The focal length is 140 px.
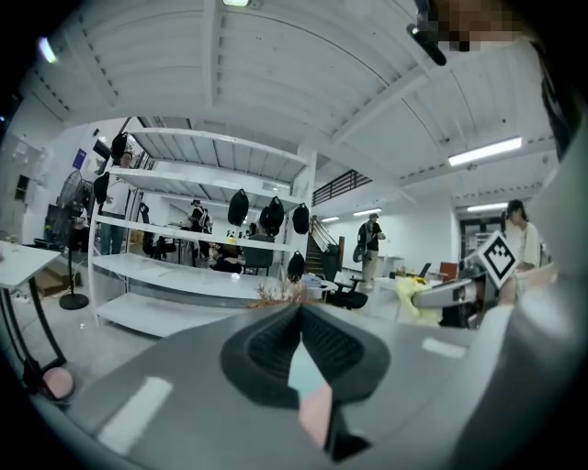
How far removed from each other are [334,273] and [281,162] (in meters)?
1.56

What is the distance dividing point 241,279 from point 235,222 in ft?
2.12

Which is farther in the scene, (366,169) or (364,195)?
(364,195)

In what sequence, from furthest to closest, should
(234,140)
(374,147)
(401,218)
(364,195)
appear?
(364,195) > (401,218) > (374,147) > (234,140)

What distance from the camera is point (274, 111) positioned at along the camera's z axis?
1636mm

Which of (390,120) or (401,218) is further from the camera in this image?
(401,218)

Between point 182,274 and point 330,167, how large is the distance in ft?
17.10

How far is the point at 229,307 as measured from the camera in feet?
4.66

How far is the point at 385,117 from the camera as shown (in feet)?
4.53

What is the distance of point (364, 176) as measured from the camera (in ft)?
12.66

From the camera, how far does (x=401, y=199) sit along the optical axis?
3.66m

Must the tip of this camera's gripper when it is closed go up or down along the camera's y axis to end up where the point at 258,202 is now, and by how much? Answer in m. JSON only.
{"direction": "up", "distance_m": 0.377}

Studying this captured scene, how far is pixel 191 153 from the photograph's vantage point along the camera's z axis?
3.783 feet

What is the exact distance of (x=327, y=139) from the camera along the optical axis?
2010mm

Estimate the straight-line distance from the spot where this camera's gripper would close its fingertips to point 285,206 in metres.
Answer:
1.28

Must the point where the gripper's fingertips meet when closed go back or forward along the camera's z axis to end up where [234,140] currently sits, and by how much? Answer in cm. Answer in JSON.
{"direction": "forward", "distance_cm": 88.6}

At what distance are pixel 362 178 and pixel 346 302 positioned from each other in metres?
3.78

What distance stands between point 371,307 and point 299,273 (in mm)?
1051

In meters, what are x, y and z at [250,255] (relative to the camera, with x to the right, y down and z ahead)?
(-0.583, 0.269, 1.650)

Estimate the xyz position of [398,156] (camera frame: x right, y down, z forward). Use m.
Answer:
(1.909, -1.473, 2.079)

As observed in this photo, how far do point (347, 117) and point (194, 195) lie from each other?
7.427ft

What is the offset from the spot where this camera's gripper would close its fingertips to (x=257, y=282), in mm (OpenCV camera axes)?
(-412, 439, 1225)

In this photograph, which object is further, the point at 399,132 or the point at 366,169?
the point at 366,169

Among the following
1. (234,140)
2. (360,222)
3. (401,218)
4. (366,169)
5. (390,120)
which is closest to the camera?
(234,140)

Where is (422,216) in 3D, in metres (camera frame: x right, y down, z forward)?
(3.439, -0.493, 3.044)

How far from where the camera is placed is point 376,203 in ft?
14.29

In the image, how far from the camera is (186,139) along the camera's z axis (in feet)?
3.00
